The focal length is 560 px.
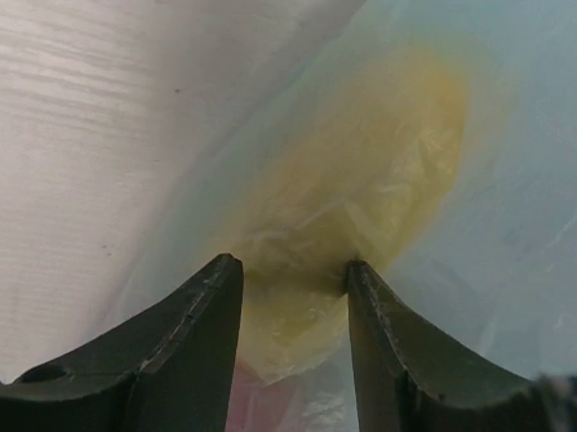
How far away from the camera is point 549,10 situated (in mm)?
161

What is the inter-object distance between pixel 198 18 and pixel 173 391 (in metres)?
0.109

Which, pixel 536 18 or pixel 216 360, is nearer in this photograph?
pixel 216 360

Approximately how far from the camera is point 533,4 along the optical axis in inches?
6.30

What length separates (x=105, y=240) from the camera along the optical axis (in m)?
0.186

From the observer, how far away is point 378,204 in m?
0.166

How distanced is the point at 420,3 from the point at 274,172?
0.211 feet

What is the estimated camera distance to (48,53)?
15.2 centimetres

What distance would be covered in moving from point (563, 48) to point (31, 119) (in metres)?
0.160

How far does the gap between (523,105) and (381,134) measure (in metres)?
0.053

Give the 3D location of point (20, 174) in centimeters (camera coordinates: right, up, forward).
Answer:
(-8.0, 1.2, 16.9)

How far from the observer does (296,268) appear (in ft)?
0.546

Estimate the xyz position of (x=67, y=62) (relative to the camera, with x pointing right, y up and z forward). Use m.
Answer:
(-0.060, 0.042, 0.154)

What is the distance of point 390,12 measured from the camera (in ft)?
0.513

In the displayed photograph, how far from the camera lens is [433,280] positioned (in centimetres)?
20.1

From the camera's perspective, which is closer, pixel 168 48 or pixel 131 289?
pixel 168 48

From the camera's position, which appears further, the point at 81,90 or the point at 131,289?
the point at 131,289

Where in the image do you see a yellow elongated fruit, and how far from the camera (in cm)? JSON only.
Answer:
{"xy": [362, 161], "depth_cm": 16.3}
